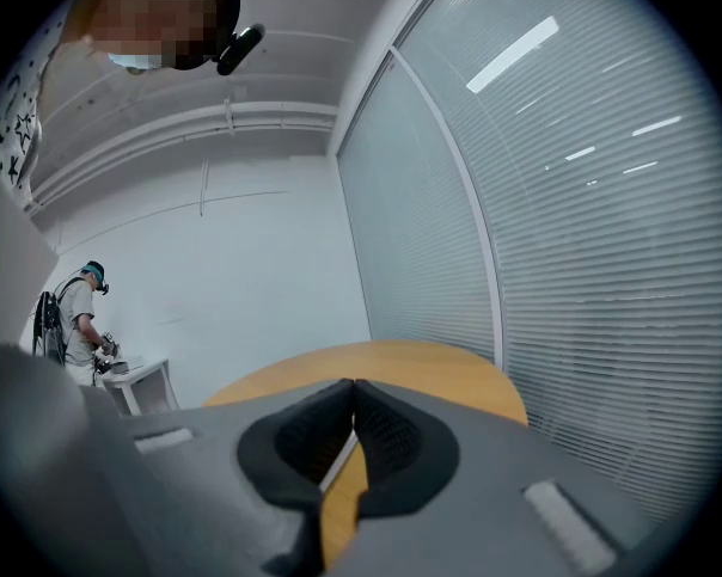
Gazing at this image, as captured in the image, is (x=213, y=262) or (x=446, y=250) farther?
(x=213, y=262)

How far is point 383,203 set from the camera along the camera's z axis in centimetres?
109.1

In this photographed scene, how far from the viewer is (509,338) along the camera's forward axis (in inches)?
20.14

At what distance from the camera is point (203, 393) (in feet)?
3.796

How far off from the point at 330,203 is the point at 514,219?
5.680 feet

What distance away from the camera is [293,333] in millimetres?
1511

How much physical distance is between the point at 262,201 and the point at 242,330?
1.259m

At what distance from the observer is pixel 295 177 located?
1.728 meters

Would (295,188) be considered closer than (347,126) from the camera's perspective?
No

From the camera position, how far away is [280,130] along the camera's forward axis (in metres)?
1.733

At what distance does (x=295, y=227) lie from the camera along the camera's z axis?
5.421ft

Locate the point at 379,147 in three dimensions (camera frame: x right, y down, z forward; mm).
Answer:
(125, -916, 996)

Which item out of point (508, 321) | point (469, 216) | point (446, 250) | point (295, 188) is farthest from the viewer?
point (295, 188)

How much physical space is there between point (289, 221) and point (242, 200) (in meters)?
0.554

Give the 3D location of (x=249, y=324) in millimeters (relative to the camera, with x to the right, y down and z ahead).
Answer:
(-965, 311, 1391)

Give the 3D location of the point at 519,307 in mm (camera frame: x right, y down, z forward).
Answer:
(513, 61, 477)

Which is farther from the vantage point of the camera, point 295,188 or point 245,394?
point 295,188

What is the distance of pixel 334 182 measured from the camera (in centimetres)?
174.6

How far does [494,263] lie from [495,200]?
21.3cm

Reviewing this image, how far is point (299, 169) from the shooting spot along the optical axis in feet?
5.765

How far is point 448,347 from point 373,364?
0.321m

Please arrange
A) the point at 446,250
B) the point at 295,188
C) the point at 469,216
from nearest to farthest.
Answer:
the point at 469,216, the point at 446,250, the point at 295,188

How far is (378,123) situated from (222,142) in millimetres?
1914
